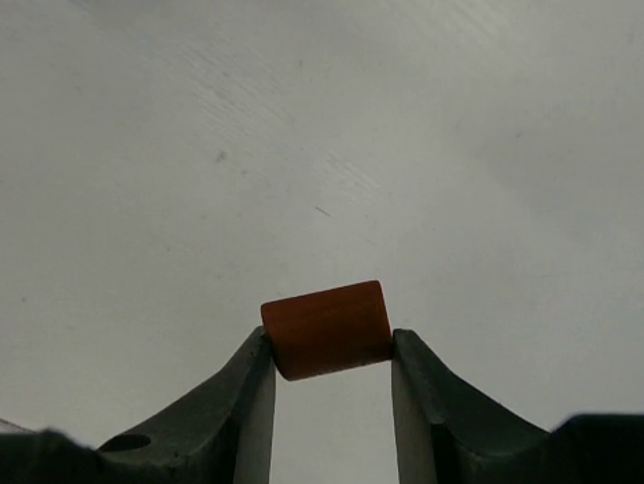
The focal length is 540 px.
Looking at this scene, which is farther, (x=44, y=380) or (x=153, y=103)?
(x=44, y=380)

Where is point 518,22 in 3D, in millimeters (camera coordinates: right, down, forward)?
(88, -98, 240)

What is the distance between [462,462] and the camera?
0.062 meters

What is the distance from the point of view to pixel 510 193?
28.6 centimetres

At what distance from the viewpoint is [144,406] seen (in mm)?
374

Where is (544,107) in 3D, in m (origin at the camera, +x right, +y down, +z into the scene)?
(0.109, -0.065, 0.261)

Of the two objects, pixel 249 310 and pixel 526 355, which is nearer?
pixel 249 310

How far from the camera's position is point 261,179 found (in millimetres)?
282

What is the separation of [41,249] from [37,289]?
0.030 metres

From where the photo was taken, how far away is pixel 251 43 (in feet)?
0.808

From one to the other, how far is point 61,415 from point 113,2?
280mm

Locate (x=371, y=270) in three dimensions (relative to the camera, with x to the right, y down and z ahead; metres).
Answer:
(0.029, 0.016, 0.314)

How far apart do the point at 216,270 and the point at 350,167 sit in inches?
3.91

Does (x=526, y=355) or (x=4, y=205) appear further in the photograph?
(x=526, y=355)

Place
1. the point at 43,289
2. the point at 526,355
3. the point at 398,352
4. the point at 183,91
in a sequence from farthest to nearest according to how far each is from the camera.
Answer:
the point at 526,355
the point at 43,289
the point at 183,91
the point at 398,352

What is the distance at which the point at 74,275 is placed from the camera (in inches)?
12.39

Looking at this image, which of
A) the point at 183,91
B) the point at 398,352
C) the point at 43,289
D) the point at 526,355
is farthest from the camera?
the point at 526,355

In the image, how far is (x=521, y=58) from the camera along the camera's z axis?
0.815 feet

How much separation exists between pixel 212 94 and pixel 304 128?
46mm

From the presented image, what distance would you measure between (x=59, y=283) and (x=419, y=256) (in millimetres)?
209

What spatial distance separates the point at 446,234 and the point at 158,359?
0.200 meters

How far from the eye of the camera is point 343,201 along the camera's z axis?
0.950 ft

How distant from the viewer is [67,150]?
274 millimetres
